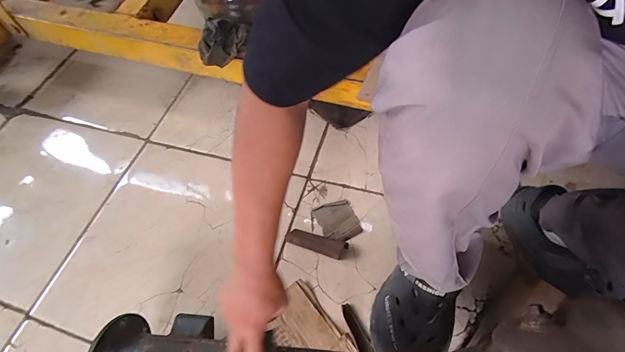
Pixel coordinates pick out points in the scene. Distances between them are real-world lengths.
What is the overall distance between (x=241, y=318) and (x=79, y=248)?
456mm

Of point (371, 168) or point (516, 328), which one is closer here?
point (516, 328)

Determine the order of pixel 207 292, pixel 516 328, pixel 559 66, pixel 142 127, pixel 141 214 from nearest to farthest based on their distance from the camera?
pixel 559 66
pixel 516 328
pixel 207 292
pixel 141 214
pixel 142 127

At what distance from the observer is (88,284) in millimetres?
631

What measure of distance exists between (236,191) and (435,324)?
0.347 meters

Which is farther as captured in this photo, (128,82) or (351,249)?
(128,82)

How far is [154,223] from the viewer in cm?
68.7

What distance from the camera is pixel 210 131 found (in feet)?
2.687

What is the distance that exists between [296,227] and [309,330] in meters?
0.185

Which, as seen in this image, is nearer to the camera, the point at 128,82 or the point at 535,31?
the point at 535,31

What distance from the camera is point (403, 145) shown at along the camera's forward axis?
0.235 meters

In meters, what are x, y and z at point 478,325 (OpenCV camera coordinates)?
(0.261, 0.236, 0.535)

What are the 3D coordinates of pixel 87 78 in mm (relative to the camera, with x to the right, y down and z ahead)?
(-617, -266, 931)

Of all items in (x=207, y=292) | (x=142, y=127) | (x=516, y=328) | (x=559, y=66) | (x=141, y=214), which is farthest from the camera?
(x=142, y=127)

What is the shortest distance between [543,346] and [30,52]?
135.7cm

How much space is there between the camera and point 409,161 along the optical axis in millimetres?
238

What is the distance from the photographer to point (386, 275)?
59.3 cm

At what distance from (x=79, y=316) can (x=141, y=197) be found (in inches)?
9.48

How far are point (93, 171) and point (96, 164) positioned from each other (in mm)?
21

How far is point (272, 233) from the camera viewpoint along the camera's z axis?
0.407 metres

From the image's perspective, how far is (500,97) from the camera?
17.4 cm

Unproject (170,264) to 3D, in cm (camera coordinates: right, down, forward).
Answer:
(-26.6, 16.5, 63.9)

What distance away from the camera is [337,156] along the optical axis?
2.428 feet
